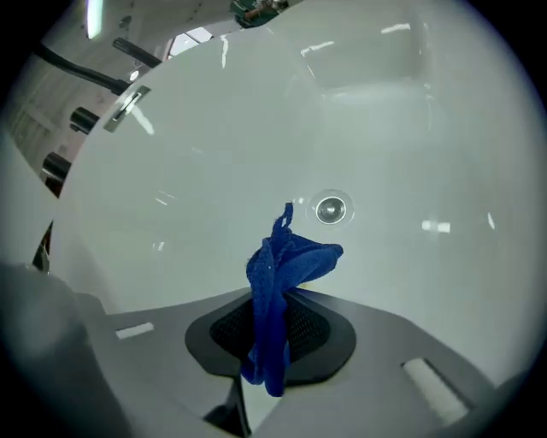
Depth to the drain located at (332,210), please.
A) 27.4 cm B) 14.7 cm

A) 27.4 cm

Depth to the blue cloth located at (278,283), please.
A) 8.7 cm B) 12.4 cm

A) 8.7 cm

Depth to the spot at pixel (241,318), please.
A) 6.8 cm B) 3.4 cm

A) 6.8 cm

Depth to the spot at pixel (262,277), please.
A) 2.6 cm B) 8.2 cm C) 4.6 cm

B) 8.2 cm

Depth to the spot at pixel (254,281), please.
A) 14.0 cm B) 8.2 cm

B) 8.2 cm

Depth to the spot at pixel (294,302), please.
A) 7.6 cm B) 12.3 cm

A) 7.6 cm

